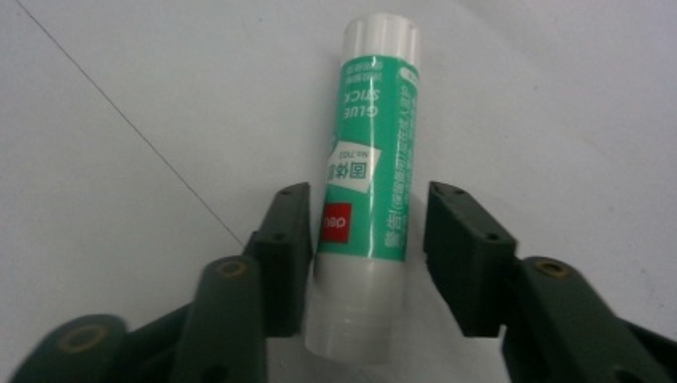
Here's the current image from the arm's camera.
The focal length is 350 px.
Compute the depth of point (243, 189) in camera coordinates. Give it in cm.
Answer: 11.7 cm.
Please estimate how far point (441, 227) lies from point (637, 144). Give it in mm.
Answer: 92 mm.
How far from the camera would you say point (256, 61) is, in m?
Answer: 0.125 m.
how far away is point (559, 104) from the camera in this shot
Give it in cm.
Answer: 12.3 cm.
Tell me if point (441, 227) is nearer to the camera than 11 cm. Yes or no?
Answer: Yes.
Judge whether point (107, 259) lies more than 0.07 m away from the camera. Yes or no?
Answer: Yes.
